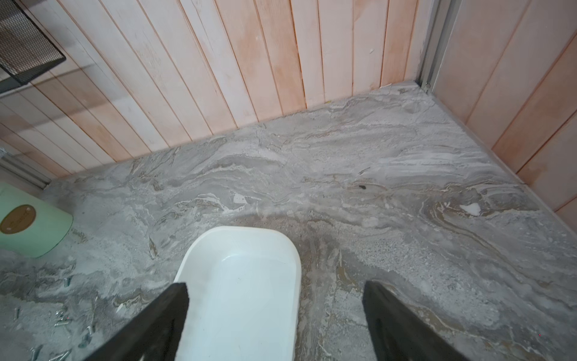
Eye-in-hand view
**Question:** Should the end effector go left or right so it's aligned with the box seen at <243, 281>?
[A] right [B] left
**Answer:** [B] left

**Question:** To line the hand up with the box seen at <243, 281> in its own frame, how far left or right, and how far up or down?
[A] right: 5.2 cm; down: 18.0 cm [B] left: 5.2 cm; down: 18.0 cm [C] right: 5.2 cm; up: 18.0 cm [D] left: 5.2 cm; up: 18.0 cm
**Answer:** [B] left: 5.2 cm; down: 18.0 cm

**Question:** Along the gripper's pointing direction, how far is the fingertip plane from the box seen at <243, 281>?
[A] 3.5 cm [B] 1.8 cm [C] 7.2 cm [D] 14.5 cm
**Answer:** [D] 14.5 cm

